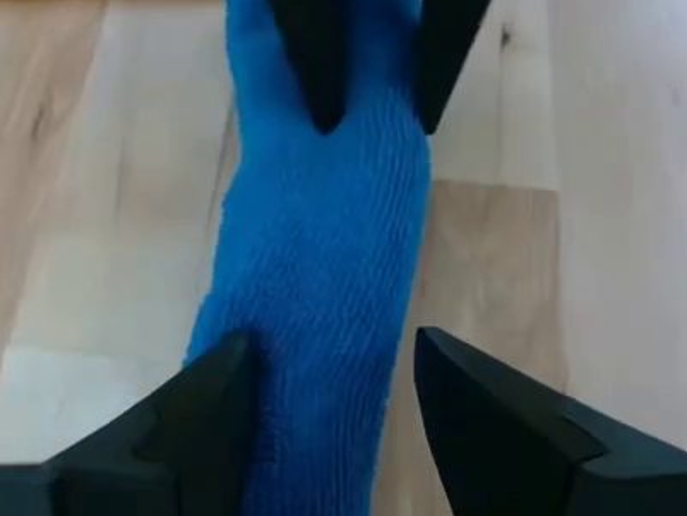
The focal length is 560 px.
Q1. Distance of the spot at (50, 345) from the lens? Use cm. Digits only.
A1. 12.5

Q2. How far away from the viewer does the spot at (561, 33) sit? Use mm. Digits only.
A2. 165

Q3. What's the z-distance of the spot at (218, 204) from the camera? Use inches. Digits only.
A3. 5.5

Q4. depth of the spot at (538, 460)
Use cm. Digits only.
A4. 6.6

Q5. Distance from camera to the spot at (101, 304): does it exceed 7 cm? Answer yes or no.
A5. yes

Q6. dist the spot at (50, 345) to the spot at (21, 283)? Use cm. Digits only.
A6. 1.8

